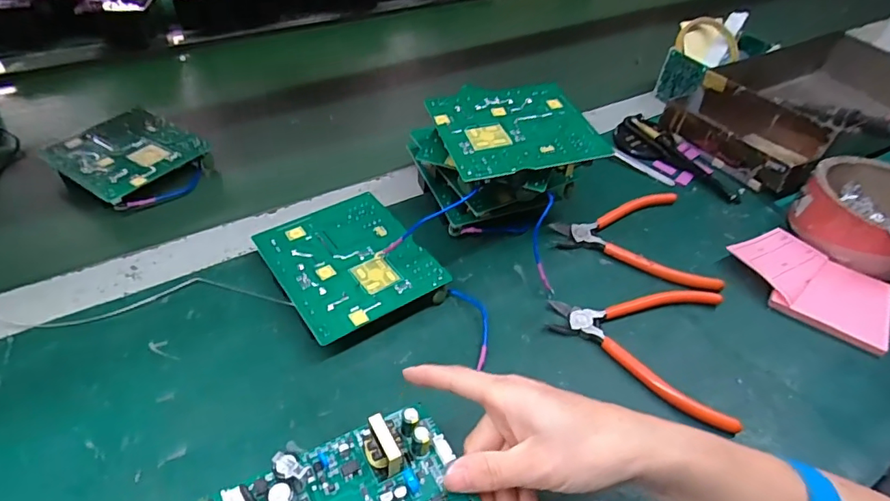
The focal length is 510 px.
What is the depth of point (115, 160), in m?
0.51
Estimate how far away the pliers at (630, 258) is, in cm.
47.9
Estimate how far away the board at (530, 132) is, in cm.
43.4
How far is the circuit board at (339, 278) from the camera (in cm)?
42.3
